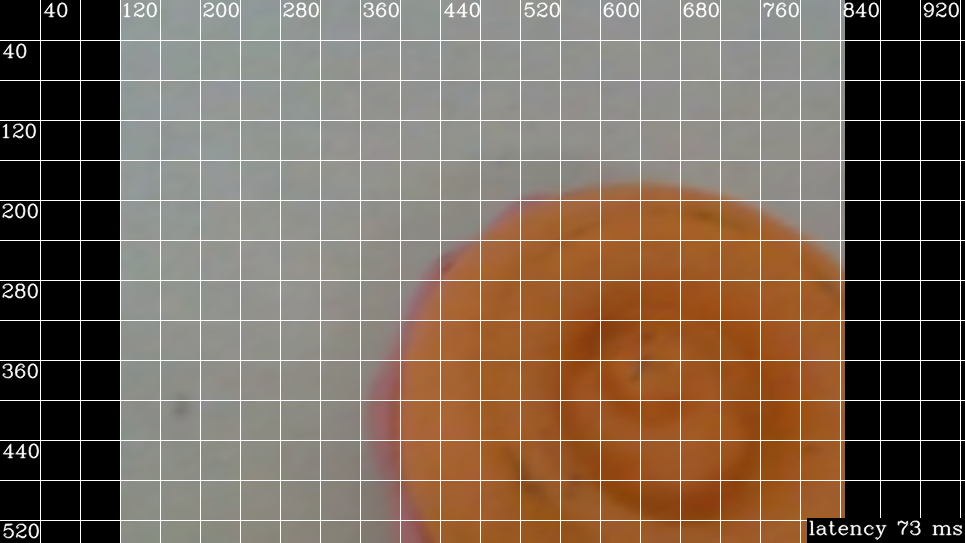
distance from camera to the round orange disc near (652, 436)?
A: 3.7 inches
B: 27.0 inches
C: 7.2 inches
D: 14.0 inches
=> A
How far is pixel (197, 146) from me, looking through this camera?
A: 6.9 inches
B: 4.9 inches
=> B
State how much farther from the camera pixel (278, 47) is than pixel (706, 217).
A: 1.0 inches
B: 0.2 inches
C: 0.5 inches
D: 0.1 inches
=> A
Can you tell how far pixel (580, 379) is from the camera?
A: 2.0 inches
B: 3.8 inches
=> B
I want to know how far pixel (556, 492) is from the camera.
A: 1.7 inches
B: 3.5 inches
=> B
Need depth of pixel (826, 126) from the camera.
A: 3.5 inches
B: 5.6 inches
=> B
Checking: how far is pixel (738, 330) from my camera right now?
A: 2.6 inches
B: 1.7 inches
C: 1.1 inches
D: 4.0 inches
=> D
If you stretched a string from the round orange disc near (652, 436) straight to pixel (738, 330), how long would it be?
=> 0.6 inches.
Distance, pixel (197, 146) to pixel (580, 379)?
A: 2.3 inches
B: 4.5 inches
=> A
